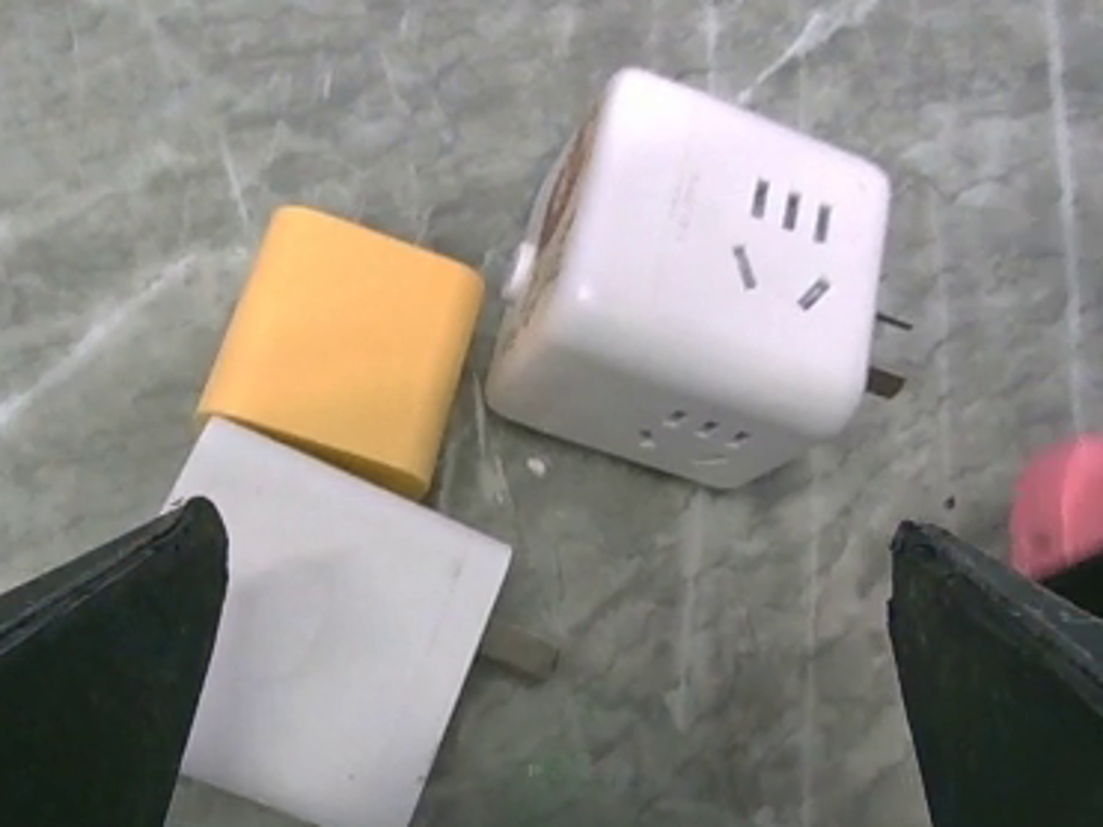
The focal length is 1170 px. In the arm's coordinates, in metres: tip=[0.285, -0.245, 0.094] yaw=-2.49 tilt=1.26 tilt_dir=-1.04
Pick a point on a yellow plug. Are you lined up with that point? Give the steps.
Yellow plug: at (349, 334)
Where the gripper would land, going straight down: (460, 606)
Error right in the image ≈ -0.023 m
Error up in the image ≈ 0.046 m
Image right, in the arm's axes = (cos(yaw), sin(yaw)) = (cos(-2.49), sin(-2.49)) = (-0.795, -0.606)
Image up, in the arm's axes = (-sin(yaw), cos(yaw)) = (0.606, -0.795)
Move = error right * image right + error up * image up = -0.023 * (-0.795, -0.606) + 0.046 * (0.606, -0.795) = (0.046, -0.023) m
New position = tip + move = (0.285, -0.245) + (0.046, -0.023) = (0.331, -0.268) m
Length of the move = sqrt(0.046^2 + (-0.023)^2) = 0.051 m
Lined up (within 0.02 m)? 0.051 >= 0.02, so no
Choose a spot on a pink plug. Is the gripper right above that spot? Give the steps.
Pink plug: at (1089, 492)
Where the gripper would land, going straight down: (460, 606)
Error right in the image ≈ 0.118 m
Error up in the image ≈ 0.027 m
Image right, in the arm's axes = (cos(yaw), sin(yaw)) = (cos(-2.49), sin(-2.49)) = (-0.795, -0.606)
Image up, in the arm's axes = (-sin(yaw), cos(yaw)) = (0.606, -0.795)
Move = error right * image right + error up * image up = 0.118 * (-0.795, -0.606) + 0.027 * (0.606, -0.795) = (-0.077, -0.093) m
New position = tip + move = (0.285, -0.245) + (-0.077, -0.093) = (0.208, -0.338) m
Length of the move = sqrt((-0.077)^2 + (-0.093)^2) = 0.121 m
Lined up (within 0.02 m)? 0.121 >= 0.02, so no
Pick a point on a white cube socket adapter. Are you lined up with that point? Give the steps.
White cube socket adapter: at (685, 334)
Where the gripper would land, going straight down: (460, 606)
Error right in the image ≈ 0.029 m
Error up in the image ≈ 0.043 m
Image right, in the arm's axes = (cos(yaw), sin(yaw)) = (cos(-2.49), sin(-2.49)) = (-0.795, -0.606)
Image up, in the arm's axes = (-sin(yaw), cos(yaw)) = (0.606, -0.795)
Move = error right * image right + error up * image up = 0.029 * (-0.795, -0.606) + 0.043 * (0.606, -0.795) = (0.003, -0.052) m
New position = tip + move = (0.285, -0.245) + (0.003, -0.052) = (0.288, -0.297) m
Length of the move = sqrt(0.003^2 + (-0.052)^2) = 0.052 m
Lined up (within 0.02 m)? 0.052 >= 0.02, so no
